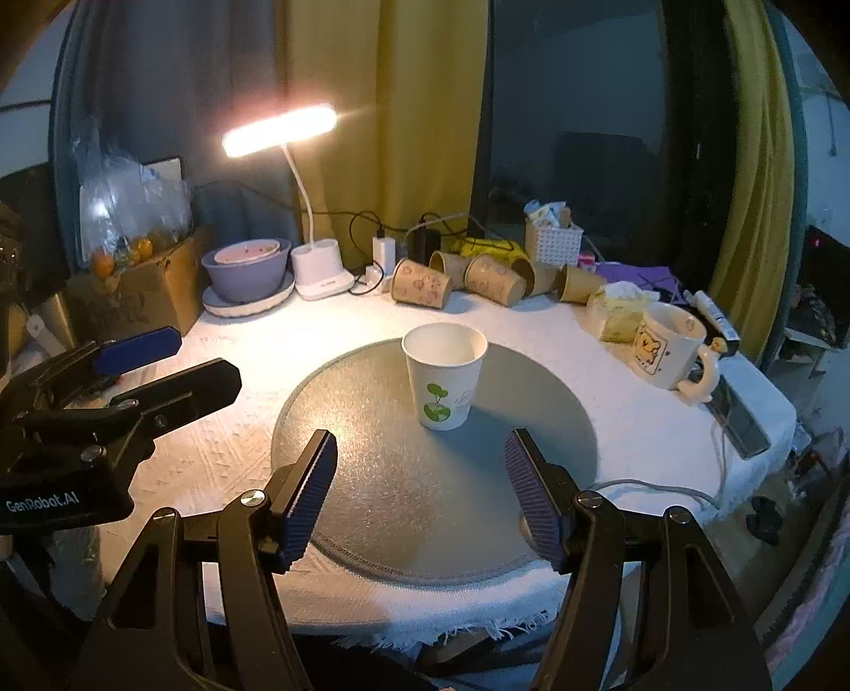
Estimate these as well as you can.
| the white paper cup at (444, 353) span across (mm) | 60 |
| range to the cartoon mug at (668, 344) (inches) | 12 |
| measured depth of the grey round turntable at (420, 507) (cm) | 23 |
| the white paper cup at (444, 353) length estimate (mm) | 96 |
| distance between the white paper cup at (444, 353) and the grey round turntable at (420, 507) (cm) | 14 |
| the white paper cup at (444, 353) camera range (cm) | 31 |
